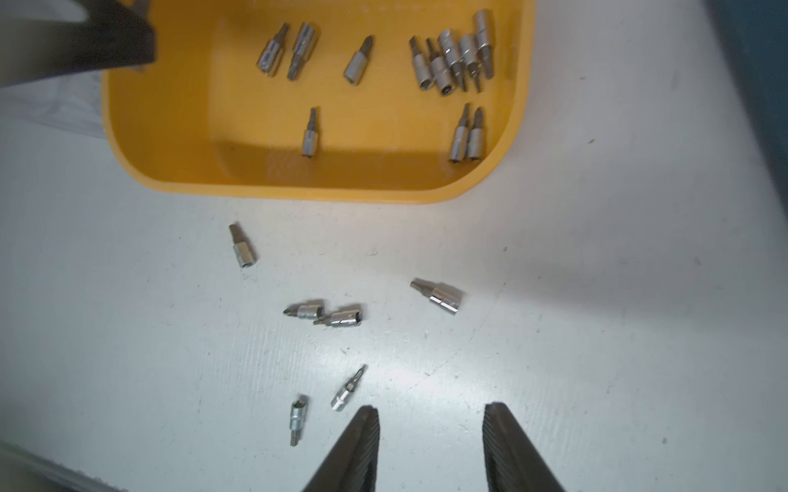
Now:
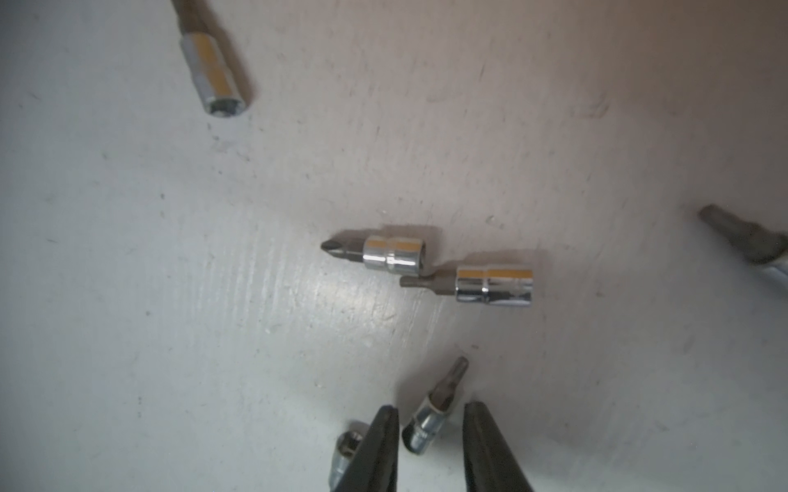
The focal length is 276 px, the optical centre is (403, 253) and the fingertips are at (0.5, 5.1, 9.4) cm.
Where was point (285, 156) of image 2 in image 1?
[268, 278]
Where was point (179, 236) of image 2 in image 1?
[225, 315]
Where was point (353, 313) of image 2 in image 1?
[297, 340]
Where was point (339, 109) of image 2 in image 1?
[288, 260]
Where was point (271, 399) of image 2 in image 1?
[263, 389]
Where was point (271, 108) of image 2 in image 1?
[264, 262]
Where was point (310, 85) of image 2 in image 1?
[277, 253]
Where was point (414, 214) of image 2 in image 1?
[318, 295]
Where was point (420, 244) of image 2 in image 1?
[319, 306]
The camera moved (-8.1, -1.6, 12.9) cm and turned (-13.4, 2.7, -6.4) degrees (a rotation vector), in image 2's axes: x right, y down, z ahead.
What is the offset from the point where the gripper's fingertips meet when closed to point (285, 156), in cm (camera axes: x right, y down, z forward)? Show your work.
In image 1: (268, 278)
Lens distortion: small, but non-square pixels can throw off triangulation
Depth by eye ≈ 8.7 cm
Right of the camera = (x - centre x) · depth / focal length = (285 - 403) · 8.7 / 276 = -3.7 cm
Down from the camera = (y - centre y) · depth / focal length = (156 - 253) · 8.7 / 276 = -3.1 cm
Offset = (right, down, depth) - fingertips = (-3.7, -3.1, 8.7) - (0.5, 5.1, 9.4) = (-4.2, -8.2, -0.7) cm
Would the fingertips close on that exact spot? no
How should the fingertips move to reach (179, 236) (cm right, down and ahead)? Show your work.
In image 1: (225, 315)
Lens distortion: small, but non-square pixels can throw off triangulation
Depth by eye ≈ 9.7 cm
Right of the camera = (x - centre x) · depth / focal length = (179 - 403) · 9.7 / 276 = -7.9 cm
Down from the camera = (y - centre y) · depth / focal length = (236 - 253) · 9.7 / 276 = -0.6 cm
Offset = (right, down, depth) - fingertips = (-7.9, -0.6, 9.7) - (0.5, 5.1, 9.4) = (-8.4, -5.7, 0.3) cm
Would the fingertips close on that exact spot? no
